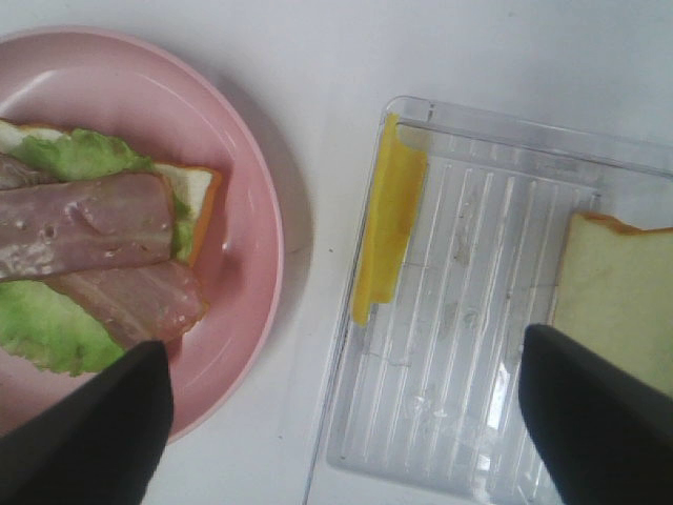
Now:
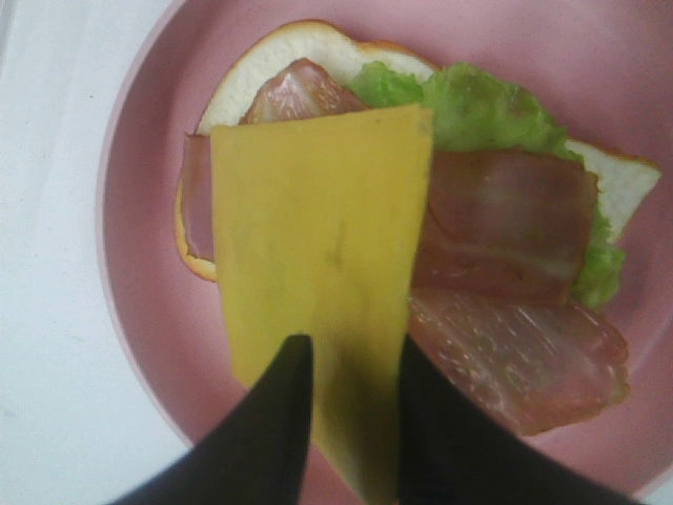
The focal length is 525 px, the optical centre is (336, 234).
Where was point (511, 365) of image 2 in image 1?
[142, 307]
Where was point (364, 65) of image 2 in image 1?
[23, 139]
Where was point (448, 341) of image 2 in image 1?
[104, 302]
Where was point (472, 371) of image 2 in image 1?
[121, 318]
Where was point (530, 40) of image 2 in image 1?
[140, 109]
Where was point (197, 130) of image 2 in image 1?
out of view
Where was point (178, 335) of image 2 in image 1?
out of view
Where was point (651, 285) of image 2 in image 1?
[247, 245]
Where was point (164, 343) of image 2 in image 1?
out of view
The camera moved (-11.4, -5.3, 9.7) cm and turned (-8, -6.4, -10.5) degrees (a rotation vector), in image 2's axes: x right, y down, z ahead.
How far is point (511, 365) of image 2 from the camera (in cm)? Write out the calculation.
In image 1: (142, 307)
Lens distortion: small
Without the rotation = (142, 307) rotated by (8, 6.4, 10.5) degrees = (204, 203)
Disparity in x = 204 - 511 = -307 px
Pixels from centre = 204 - 336 = -132 px
Depth = (focal length * move right - pixels from centre * move ahead) / disparity = (525 * (-11.4) - (-132) * 9.7) / (-307) = (-5985 - (-1280.4)) / (-307) = -4704.6 / (-307) = 15.3 cm
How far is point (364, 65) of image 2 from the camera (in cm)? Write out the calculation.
In image 1: (23, 139)
Lens distortion: small
Without the rotation = (23, 139) rotated by (8, 6.4, 10.5) degrees = (115, 19)
Disparity in x = 115 - 364 = -249 px
Pixels from centre = 115 - 336 = -221 px
Depth = (focal length * move right - pixels from centre * move ahead) / disparity = (525 * (-11.4) - (-221) * 9.7) / (-249) = (-5985 - (-2143.7)) / (-249) = -3841.3 / (-249) = 15.4 cm
